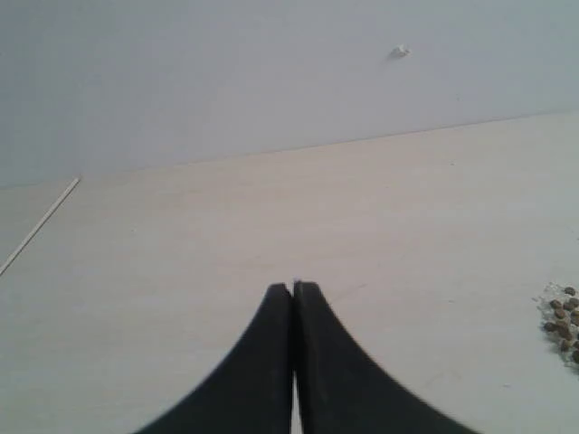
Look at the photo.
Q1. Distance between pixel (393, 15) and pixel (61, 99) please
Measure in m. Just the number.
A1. 0.501

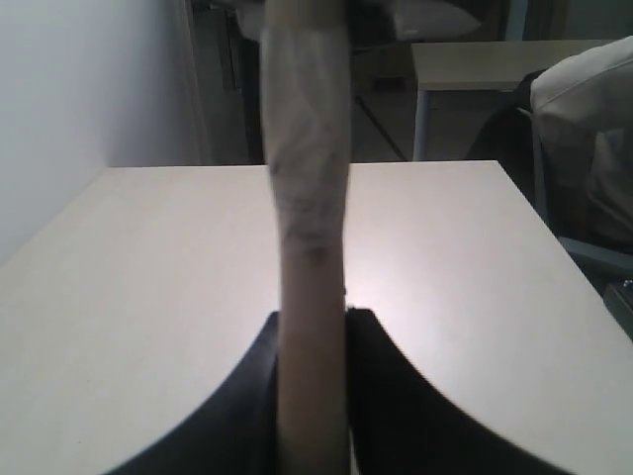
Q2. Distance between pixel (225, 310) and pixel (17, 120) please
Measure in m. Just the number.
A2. 0.380

